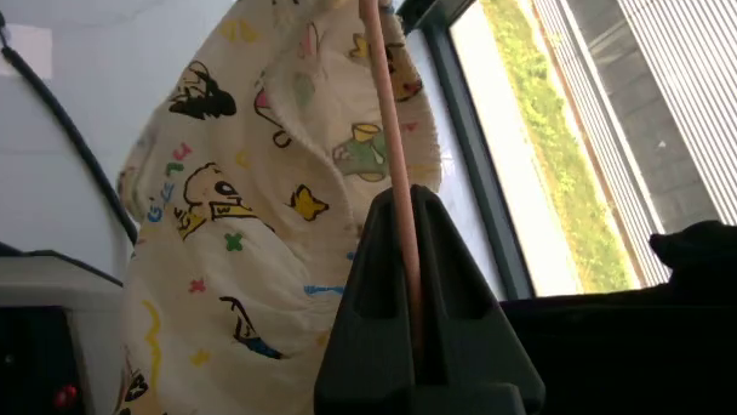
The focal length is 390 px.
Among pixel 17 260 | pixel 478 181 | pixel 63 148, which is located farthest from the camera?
pixel 478 181

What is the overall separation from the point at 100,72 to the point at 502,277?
44.19 inches

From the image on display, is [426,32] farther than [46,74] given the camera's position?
Yes

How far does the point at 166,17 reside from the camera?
0.933m

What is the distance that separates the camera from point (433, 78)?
126.0 centimetres

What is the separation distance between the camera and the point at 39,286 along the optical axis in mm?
560

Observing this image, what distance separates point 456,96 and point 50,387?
3.817 feet

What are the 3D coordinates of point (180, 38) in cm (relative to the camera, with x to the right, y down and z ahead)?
(-45.2, -40.6, 93.5)

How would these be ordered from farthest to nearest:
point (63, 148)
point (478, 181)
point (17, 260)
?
point (478, 181) → point (63, 148) → point (17, 260)

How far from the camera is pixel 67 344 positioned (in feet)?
1.857

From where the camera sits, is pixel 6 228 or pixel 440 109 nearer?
pixel 6 228

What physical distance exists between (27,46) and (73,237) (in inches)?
16.17

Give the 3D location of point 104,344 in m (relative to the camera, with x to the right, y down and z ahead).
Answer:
(-0.387, 0.200, 0.570)

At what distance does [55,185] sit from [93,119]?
0.514 ft

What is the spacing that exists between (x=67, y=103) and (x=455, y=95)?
1000 mm

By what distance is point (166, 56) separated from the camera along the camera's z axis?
2.991 ft

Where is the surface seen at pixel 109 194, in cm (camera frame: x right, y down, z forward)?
(-52.7, -2.6, 79.4)

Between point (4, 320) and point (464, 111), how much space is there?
115.5 cm

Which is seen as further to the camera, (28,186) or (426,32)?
(426,32)

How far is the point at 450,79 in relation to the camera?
1.243 m

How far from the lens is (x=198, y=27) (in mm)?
962

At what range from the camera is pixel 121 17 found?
0.889m

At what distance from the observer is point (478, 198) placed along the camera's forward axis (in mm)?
1181
